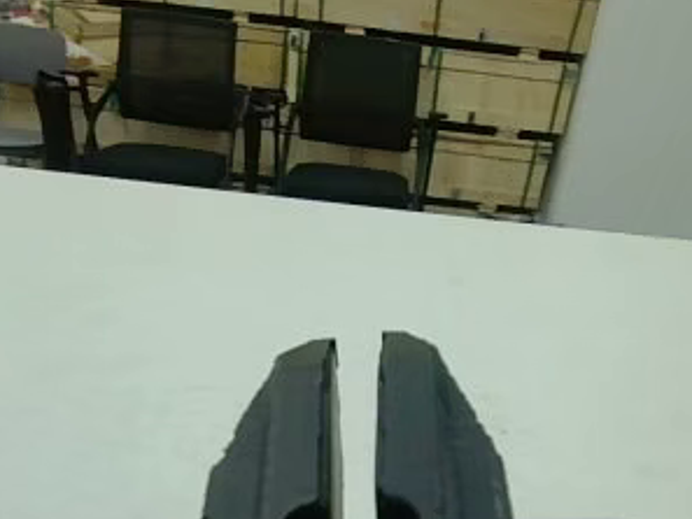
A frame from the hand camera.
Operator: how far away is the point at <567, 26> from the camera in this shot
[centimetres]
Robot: Maybe 255.1 cm.
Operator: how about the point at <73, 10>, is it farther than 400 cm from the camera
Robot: no
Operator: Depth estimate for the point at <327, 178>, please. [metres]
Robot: 2.337 m or so.
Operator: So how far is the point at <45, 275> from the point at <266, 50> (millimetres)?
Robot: Estimated: 2411 mm.
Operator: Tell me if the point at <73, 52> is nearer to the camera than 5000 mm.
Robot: yes
